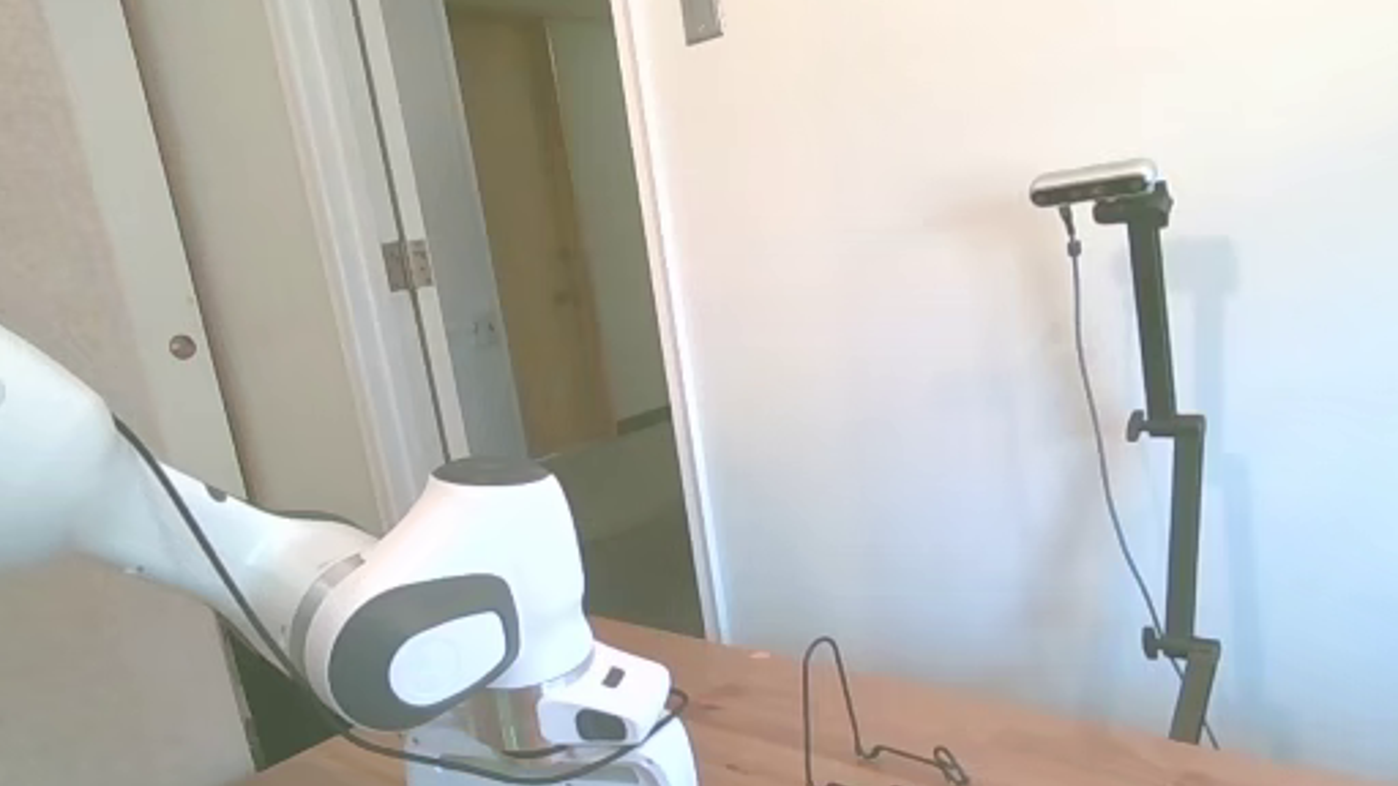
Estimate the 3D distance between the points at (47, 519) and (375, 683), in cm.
17.6
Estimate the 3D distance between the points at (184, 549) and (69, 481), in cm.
15.4
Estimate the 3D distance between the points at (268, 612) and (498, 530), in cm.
14.0
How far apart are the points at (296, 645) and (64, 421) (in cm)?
18.6
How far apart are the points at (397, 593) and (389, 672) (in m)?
0.042
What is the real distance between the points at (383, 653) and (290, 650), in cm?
6.9
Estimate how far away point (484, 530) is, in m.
0.608
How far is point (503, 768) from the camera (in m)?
0.712
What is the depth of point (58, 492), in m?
0.443
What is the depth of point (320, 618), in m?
0.573
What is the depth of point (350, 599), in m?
0.569
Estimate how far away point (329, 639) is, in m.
0.562
